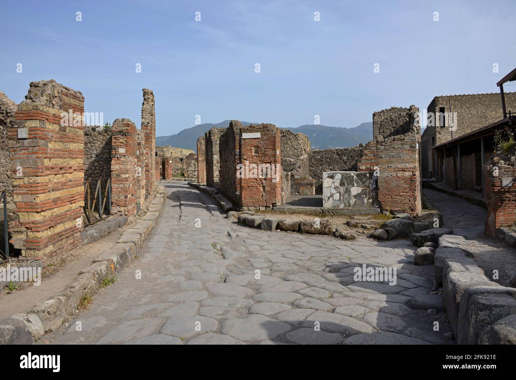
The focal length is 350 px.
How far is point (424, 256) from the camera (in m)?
5.44
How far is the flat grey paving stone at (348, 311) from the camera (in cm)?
360.2
